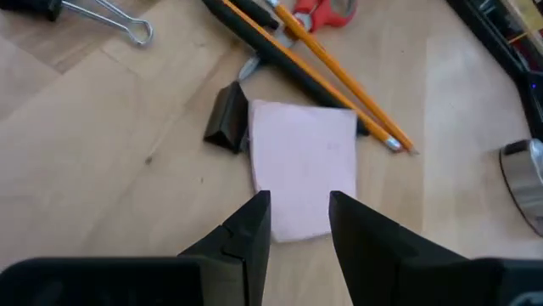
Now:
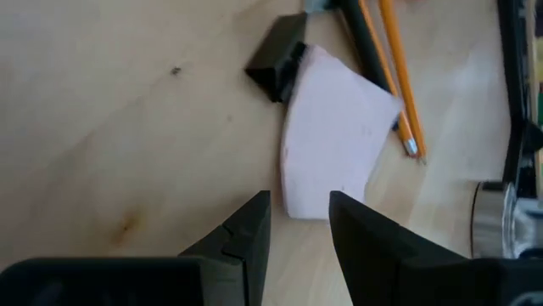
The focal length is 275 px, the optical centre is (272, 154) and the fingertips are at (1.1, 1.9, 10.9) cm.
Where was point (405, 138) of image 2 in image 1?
[383, 139]
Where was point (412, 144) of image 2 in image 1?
[393, 141]
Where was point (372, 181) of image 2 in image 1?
[362, 186]
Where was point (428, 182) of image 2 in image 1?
[430, 169]
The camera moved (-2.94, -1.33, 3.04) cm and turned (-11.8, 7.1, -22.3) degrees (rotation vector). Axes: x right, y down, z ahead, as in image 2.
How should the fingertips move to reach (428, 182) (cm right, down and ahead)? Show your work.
In image 1: (430, 169)
Lens distortion: small
Corrected for the turn = (430, 169) rotated by (11.8, -7.1, 22.3) degrees = (381, 163)
Parallax in x = 381 - 428 = -47 px
Pixels from centre = 381 - 272 = 109 px
Depth = (focal length * move right - pixels from centre * move ahead) / parallax = (275 * (-2.94) - 109 * 3.04) / (-47) = (-808.5 - 331.36) / (-47) = -1139.86 / (-47) = 24.3 cm
Right of the camera ≈ 14.0 cm
Down from the camera ≈ 2.5 cm
Offset = (right, down, depth) - fingertips = (14.0, 2.5, 24.3) - (1.1, 1.9, 10.9) = (12.9, 0.6, 13.4) cm
Would closing now pinch that exact spot? no
